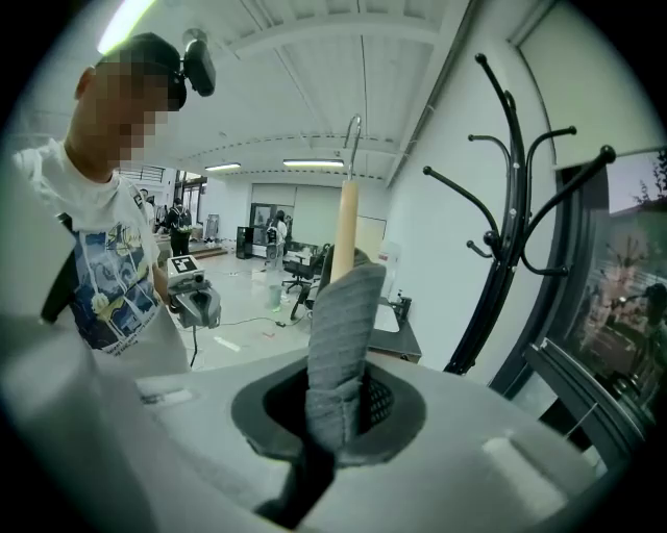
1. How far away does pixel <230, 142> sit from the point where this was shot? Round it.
101 inches
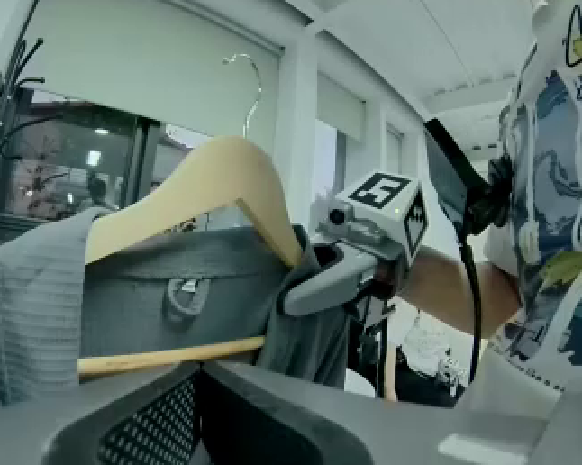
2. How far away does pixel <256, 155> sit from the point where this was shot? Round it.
8 inches
